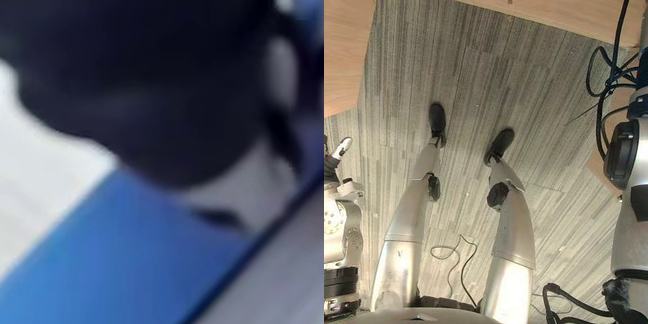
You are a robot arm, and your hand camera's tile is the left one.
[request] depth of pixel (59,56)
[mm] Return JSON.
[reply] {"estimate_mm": 55}
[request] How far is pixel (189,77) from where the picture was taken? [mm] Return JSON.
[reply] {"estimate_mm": 57}
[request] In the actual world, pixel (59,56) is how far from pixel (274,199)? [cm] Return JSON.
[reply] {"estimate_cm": 5.4}
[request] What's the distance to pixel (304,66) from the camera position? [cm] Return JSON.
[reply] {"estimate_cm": 12.6}
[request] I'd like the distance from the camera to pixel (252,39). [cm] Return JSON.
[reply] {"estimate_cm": 6.0}
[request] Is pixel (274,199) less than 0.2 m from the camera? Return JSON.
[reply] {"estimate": true}
